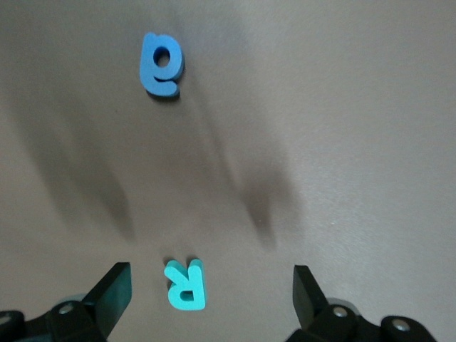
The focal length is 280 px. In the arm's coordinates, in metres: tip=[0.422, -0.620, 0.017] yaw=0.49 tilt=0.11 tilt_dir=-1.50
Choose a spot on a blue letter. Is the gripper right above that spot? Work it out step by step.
Blue letter: at (157, 78)
Spot straight below the gripper: (216, 259)
Error right in the picture ~ -0.030 m
Error up in the picture ~ 0.117 m
Picture right, in the arm's axes = (cos(yaw), sin(yaw)) = (cos(0.49), sin(0.49)) = (0.882, 0.471)
Picture up, in the arm's axes = (-sin(yaw), cos(yaw)) = (-0.471, 0.882)
Move = error right * picture right + error up * picture up = -0.030 * (0.882, 0.471) + 0.117 * (-0.471, 0.882) = (-0.082, 0.089) m
Goal = tip + move = (0.422, -0.620) + (-0.082, 0.089) = (0.340, -0.531) m
Distance to move = sqrt((-0.082)**2 + 0.089**2) = 0.121 m
Lined up (within 0.02 m)? 0.121 >= 0.02, so no
